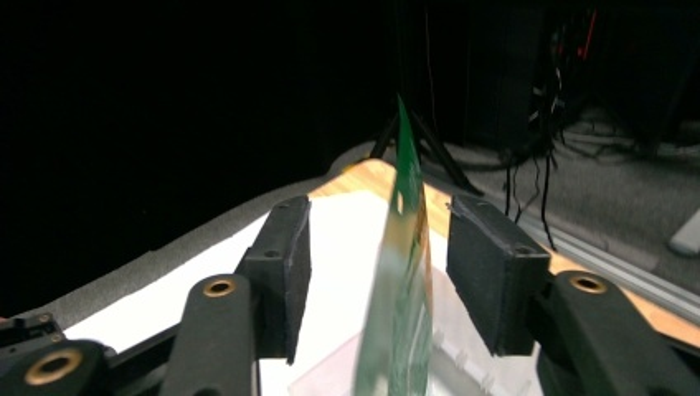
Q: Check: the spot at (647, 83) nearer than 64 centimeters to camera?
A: no
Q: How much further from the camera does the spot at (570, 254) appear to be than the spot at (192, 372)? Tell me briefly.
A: Something like 109.6 centimeters.
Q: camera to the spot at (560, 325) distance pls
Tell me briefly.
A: Maybe 6.3 centimeters.
